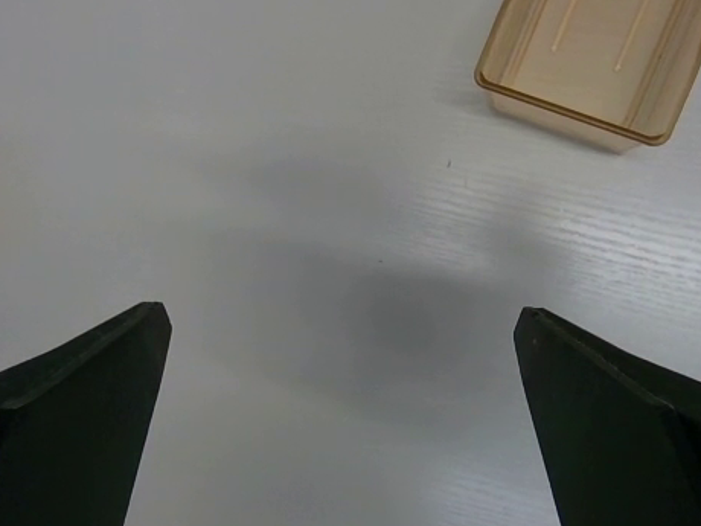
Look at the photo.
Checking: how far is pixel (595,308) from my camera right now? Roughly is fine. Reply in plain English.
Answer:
Around 30 cm.
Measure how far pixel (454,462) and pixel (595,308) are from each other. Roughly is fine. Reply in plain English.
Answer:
The distance is about 11 cm.
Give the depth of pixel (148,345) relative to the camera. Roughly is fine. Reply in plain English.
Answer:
I'd say 14 cm.
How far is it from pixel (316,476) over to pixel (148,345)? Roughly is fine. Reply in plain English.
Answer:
Around 23 cm, point to point.
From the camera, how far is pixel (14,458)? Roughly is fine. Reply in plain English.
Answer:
It's roughly 8 cm from the lens.
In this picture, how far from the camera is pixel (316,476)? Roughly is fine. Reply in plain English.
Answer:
The camera is 34 cm from pixel (316,476).
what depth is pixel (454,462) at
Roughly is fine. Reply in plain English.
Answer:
Looks like 32 cm.
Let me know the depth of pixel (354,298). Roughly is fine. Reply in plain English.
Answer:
Looks like 33 cm.
